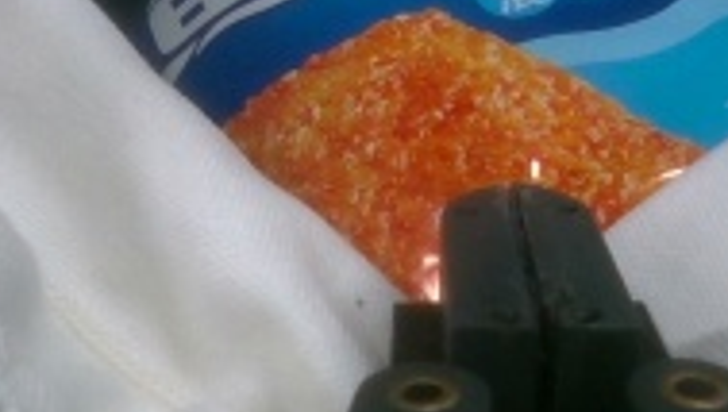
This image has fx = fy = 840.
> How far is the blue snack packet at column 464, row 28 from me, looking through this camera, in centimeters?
14.5
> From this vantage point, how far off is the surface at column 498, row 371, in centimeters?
7.8
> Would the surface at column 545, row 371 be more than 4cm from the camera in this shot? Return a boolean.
true
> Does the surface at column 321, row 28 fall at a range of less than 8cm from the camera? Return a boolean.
false
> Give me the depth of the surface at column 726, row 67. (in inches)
5.3
